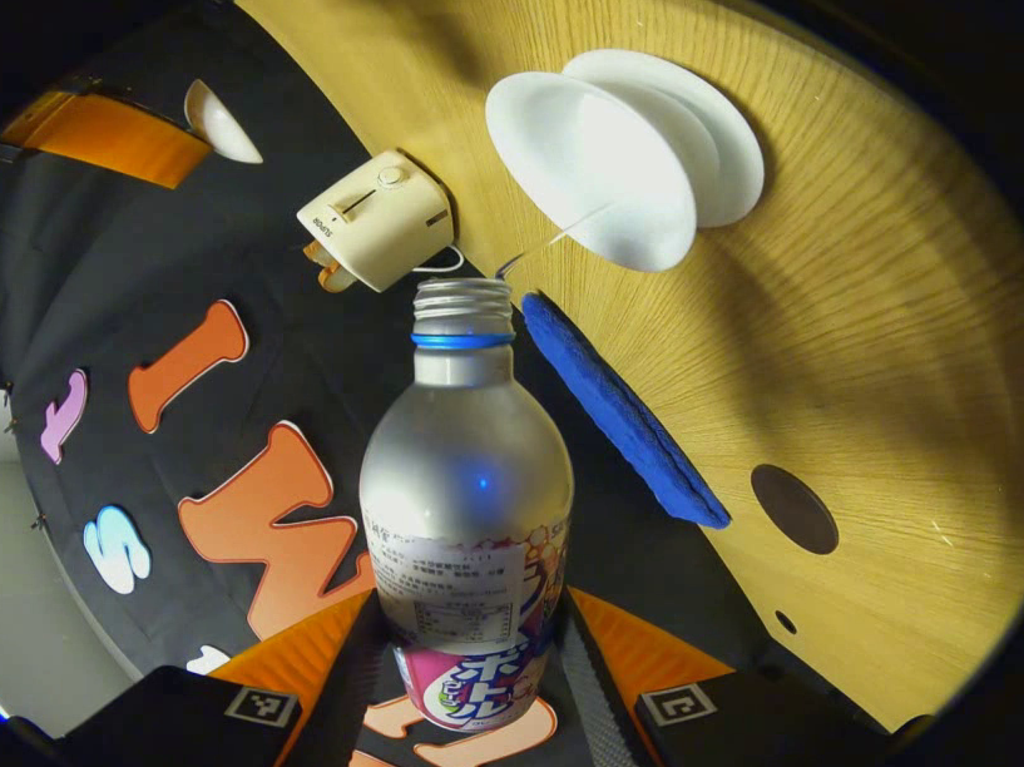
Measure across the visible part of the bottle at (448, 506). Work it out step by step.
Real size ≈ 5.6 cm
Opposite edges: (361, 506), (572, 506)
Apparent size = 572 − 361 = 211 px
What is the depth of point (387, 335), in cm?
57.3
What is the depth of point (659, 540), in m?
0.478
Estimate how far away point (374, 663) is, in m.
0.114
